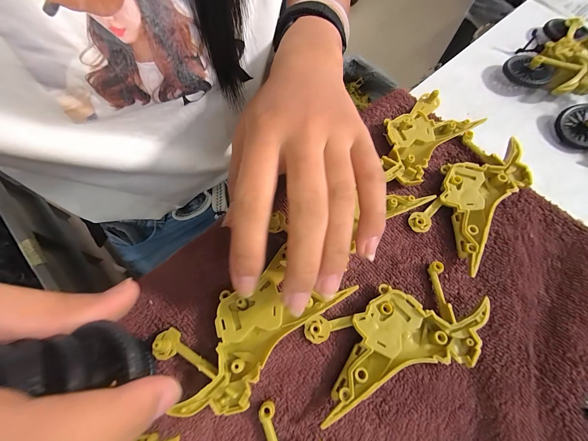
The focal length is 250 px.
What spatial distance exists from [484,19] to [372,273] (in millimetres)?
1399

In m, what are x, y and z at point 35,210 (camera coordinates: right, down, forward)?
(-0.446, -0.018, 0.429)

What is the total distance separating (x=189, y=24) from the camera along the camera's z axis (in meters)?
0.15

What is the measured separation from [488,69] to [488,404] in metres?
0.27

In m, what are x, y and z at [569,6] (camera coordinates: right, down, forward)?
(0.303, -0.235, 0.273)

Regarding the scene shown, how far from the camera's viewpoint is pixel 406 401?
131 mm

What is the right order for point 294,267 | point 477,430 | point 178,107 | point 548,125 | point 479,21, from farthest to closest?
point 479,21
point 548,125
point 178,107
point 477,430
point 294,267

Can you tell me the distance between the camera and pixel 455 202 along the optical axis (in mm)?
164

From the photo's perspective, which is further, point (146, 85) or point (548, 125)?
point (548, 125)

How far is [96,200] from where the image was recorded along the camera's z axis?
237 mm

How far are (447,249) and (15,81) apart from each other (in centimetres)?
25.9

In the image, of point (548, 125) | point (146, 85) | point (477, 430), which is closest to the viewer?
point (477, 430)

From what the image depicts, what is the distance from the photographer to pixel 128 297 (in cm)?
11.0

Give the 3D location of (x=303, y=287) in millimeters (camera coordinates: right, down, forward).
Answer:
(4, 29, 110)

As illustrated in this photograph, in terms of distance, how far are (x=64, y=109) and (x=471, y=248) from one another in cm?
25.7

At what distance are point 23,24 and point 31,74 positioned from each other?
0.02m

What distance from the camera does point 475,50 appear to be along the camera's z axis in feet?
0.79

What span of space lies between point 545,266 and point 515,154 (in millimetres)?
77

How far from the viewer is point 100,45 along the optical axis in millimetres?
131

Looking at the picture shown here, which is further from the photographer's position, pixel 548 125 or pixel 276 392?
pixel 548 125

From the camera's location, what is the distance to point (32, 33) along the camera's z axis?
0.12 metres

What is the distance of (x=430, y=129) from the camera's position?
0.18 meters
